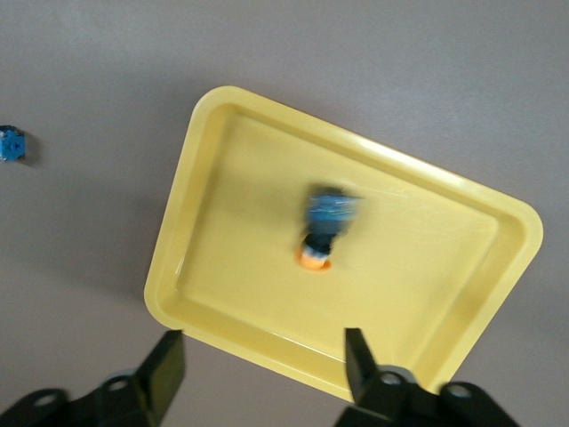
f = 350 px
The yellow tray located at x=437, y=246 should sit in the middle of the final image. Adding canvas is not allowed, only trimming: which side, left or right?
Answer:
left
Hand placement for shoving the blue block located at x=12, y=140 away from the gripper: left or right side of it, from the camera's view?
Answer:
right
